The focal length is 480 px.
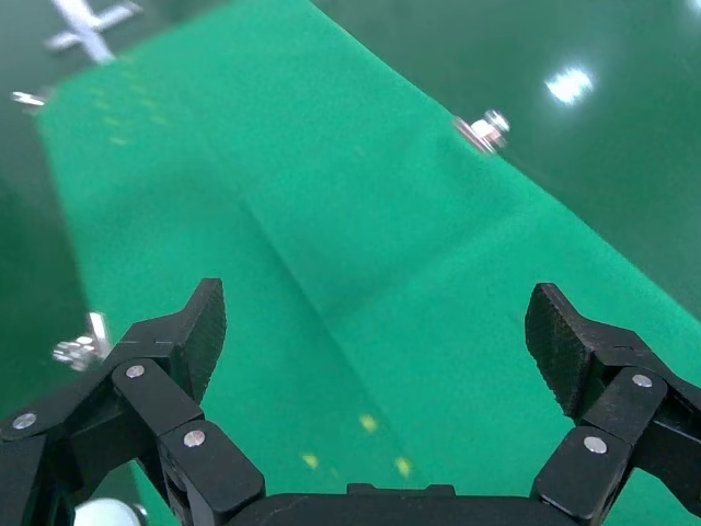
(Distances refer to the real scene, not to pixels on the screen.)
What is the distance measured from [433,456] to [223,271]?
1.201ft

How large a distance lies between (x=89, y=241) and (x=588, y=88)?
0.790 metres

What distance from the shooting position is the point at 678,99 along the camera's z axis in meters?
0.640

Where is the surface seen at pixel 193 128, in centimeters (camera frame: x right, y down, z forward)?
(-27.9, -23.8, 84.7)

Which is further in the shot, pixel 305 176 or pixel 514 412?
pixel 305 176

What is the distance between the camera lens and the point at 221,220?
715mm

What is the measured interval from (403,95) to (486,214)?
26.8 centimetres

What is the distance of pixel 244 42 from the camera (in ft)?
3.111

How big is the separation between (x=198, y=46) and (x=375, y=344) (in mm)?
764

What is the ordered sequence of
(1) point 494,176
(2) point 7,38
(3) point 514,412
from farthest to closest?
(2) point 7,38 → (1) point 494,176 → (3) point 514,412

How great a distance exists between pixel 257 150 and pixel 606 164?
1.672ft

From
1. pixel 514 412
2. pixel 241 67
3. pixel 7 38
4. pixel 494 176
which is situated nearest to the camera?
pixel 514 412

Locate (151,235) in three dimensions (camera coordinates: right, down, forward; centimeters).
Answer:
(-30.4, -4.3, 73.0)

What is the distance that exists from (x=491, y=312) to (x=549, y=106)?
1.115 ft

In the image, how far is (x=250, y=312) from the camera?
2.026ft

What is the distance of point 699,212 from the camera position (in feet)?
1.816

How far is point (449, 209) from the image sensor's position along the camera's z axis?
631mm

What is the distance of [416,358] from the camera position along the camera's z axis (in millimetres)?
537

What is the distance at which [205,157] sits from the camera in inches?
31.49

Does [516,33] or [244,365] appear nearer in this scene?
[244,365]

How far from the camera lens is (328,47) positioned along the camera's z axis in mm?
873

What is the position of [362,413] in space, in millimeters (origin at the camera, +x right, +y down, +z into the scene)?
(13, 164, 519)
